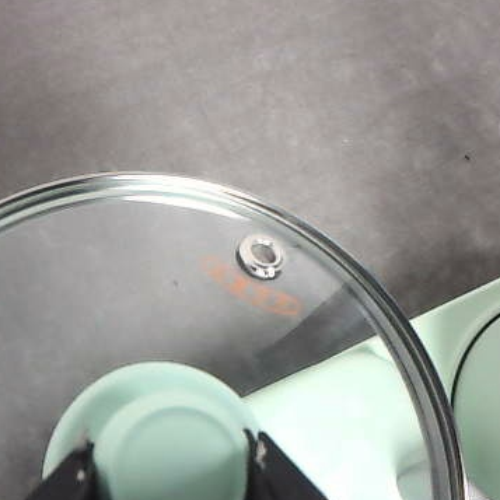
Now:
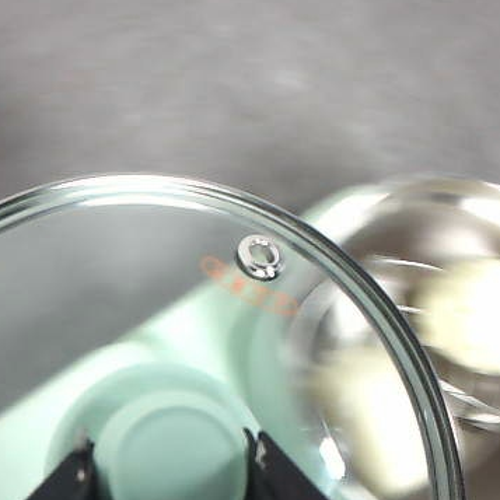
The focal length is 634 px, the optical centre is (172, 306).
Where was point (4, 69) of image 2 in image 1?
[241, 79]
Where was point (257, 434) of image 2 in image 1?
on the gripper
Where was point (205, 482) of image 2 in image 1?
moved
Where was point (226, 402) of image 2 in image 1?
moved
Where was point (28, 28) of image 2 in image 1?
[267, 44]
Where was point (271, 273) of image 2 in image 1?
moved
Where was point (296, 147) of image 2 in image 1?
out of view
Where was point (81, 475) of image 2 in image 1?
on the gripper
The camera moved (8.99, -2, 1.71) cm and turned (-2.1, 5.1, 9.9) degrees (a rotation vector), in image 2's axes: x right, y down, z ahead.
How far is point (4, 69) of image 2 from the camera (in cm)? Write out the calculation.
Same point in image 1: (241, 79)
Lens distortion: small
Without the rotation = (241, 79) rotated by (2.1, -5.1, -9.9) degrees = (143, 49)
Parallax in x = 143 - 4 = 139 px
Pixels from centre = 143 - 172 = -29 px
Depth = (focal length · move right - pixels from centre · move ahead) / parallax = (634 · 8.99 - (-29) · 1.71) / 139 = (5699.66 - (-49.59)) / 139 = 5749.25 / 139 = 41.4 cm
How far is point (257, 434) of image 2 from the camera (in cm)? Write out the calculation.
Same point in image 1: it moves with the camera, so can't triangulate
Depth ≈ 11.8 cm
